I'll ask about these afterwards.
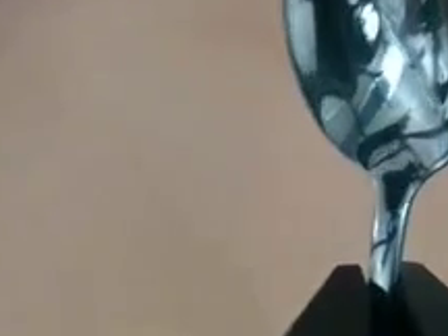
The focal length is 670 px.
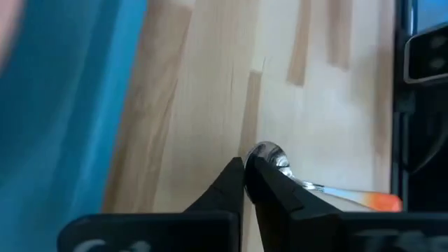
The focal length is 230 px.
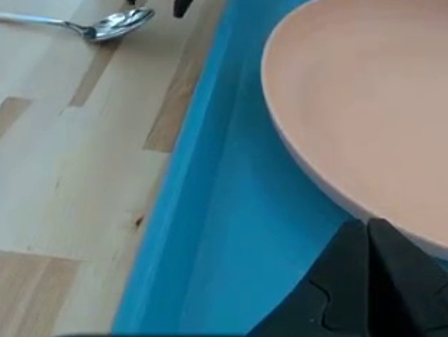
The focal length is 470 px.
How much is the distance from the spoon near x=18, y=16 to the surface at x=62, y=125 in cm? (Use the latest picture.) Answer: 14.0
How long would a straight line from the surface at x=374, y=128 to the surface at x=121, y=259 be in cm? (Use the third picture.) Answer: 18.6
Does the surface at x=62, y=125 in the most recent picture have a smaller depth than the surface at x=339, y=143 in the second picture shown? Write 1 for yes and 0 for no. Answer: 0
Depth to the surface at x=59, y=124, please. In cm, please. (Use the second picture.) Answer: 9.4
